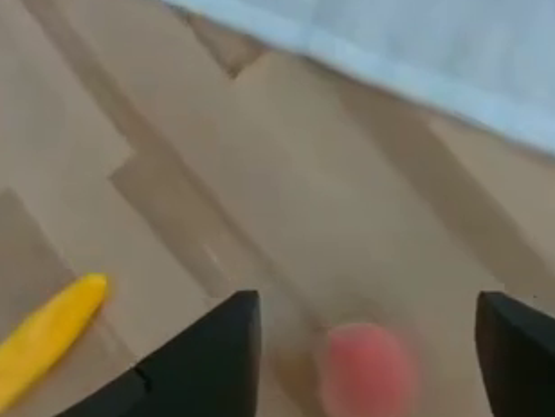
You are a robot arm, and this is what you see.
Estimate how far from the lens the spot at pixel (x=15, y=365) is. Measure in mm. 202 millimeters.
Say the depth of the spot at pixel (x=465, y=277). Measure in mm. 204 millimeters.
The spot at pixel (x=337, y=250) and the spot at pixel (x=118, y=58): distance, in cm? 10.9 centimeters.
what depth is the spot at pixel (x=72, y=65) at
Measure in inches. 9.0 inches.
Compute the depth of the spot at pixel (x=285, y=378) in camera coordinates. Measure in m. 0.204 meters.
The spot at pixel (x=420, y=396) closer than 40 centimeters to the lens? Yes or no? Yes.
